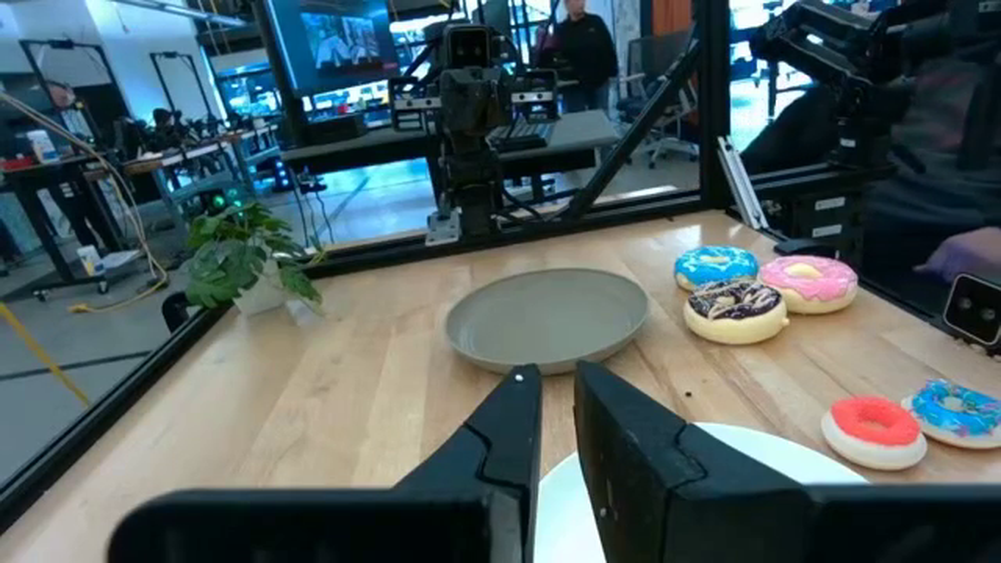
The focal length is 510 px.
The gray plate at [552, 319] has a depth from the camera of 50.7 cm.
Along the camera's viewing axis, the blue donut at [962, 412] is 29.6 cm out.
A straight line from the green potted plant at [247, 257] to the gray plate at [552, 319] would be 39.3 cm long.
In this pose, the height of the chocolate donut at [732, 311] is 2.7 cm.
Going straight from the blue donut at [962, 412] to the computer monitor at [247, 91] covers 549.0 cm.
